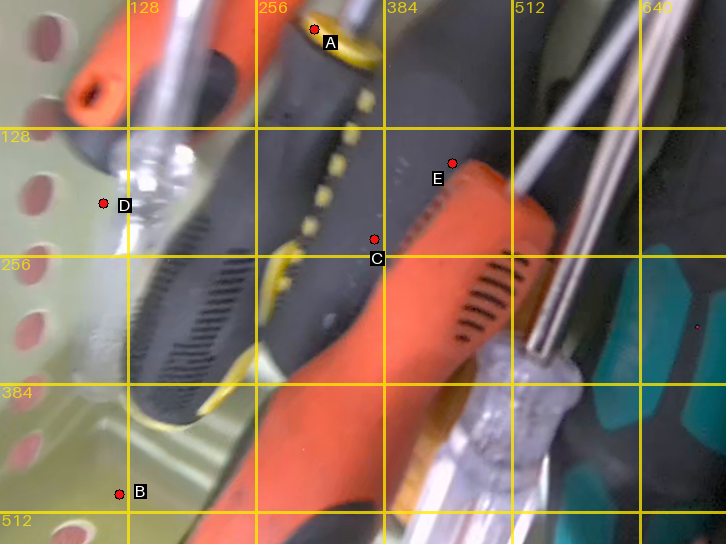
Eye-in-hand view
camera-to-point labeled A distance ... 11.6 centimeters.
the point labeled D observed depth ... 16.4 centimeters.
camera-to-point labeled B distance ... 18.1 centimeters.
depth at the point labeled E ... 10.1 centimeters.
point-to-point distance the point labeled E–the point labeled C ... 1.7 centimeters.
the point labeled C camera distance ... 10.8 centimeters.
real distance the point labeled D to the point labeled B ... 6.7 centimeters.
